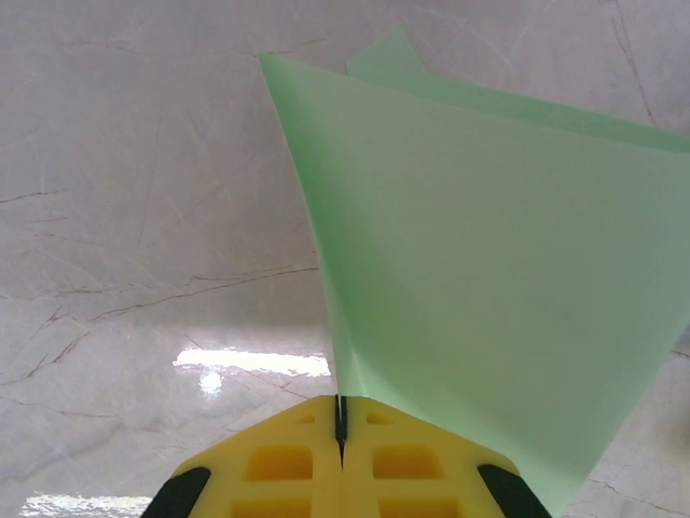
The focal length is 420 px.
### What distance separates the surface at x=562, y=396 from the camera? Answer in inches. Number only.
5.1

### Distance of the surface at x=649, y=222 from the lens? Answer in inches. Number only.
4.5

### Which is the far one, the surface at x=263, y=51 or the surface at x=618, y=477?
surface at x=618, y=477

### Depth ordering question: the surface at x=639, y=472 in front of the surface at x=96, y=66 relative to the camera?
No.

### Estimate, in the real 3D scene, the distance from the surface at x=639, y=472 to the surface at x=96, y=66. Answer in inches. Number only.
7.9

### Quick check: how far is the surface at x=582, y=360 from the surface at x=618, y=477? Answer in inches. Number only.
2.0

